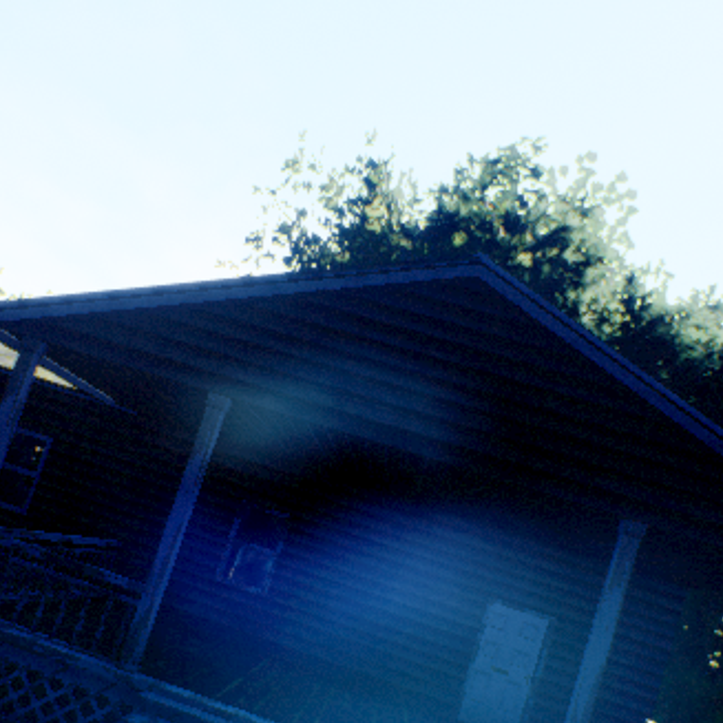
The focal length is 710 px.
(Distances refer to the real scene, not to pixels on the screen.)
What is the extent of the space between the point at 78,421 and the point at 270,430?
5696 mm

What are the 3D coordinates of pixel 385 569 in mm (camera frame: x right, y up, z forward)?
(441, -3831, 12562)

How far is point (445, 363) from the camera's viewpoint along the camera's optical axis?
333 inches

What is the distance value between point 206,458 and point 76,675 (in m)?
2.98

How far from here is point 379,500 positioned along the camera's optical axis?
42.5 ft

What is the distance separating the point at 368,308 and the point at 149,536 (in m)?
7.07

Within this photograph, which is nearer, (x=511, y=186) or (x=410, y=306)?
(x=410, y=306)

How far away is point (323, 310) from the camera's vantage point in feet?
28.6

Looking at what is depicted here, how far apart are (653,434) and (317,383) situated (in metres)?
3.87

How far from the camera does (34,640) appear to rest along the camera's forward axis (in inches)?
300

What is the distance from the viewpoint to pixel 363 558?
12.6m

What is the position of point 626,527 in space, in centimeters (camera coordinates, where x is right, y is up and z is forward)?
(294, -187, 781)

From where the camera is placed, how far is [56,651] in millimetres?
7543

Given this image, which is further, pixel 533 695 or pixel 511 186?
pixel 511 186

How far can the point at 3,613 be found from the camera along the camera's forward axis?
8750 mm

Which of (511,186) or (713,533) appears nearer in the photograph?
(713,533)

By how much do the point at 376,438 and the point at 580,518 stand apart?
9.30 feet

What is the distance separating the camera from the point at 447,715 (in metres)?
11.8

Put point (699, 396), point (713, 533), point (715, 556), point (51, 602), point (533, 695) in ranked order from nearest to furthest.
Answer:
point (713, 533) → point (715, 556) → point (51, 602) → point (533, 695) → point (699, 396)

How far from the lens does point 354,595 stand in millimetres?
12440

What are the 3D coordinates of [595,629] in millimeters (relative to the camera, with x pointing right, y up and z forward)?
(2578, -2953, 7523)

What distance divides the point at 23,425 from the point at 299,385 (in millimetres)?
7971

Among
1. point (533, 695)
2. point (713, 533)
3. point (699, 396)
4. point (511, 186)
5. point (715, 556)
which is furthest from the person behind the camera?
point (511, 186)
